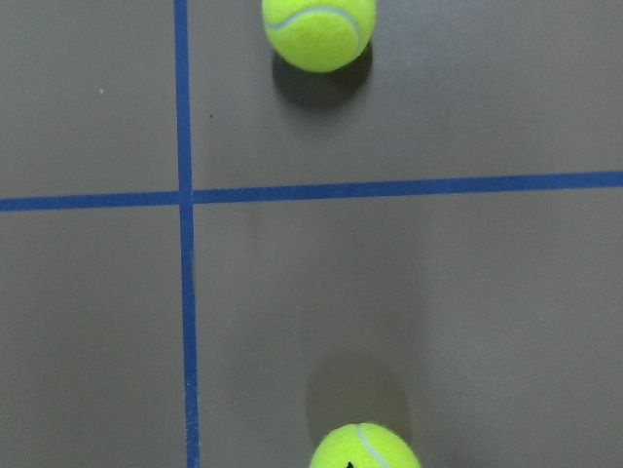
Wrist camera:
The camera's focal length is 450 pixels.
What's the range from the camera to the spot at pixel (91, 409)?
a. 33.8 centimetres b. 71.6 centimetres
a
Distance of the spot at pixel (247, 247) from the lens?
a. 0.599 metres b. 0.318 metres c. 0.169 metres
b
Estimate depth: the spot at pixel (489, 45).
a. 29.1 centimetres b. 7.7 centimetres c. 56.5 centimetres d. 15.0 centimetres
a
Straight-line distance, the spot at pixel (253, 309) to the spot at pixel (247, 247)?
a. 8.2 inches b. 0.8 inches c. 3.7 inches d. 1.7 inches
d
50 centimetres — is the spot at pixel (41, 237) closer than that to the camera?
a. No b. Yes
b
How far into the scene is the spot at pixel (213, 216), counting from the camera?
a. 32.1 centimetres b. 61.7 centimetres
a
